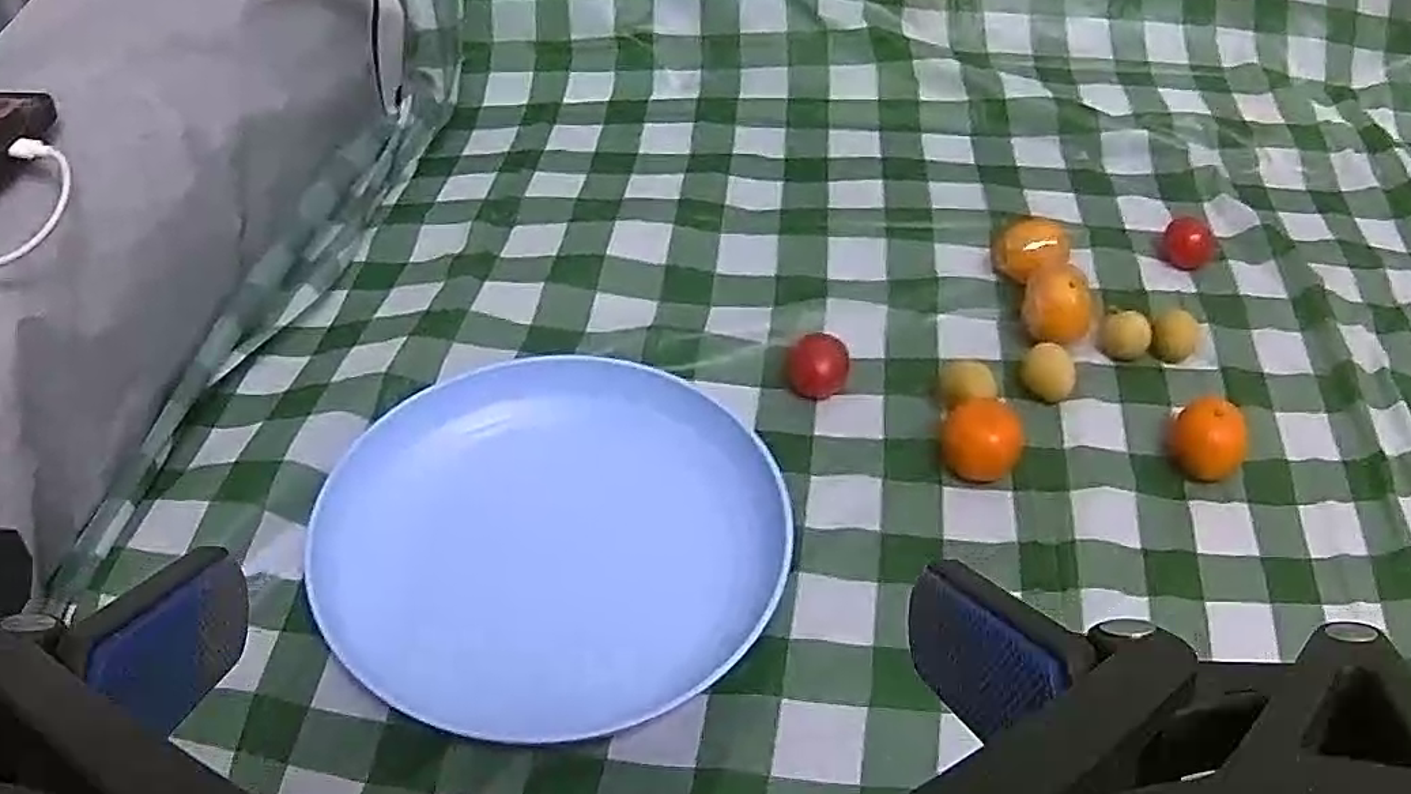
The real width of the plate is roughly 7.7 in.
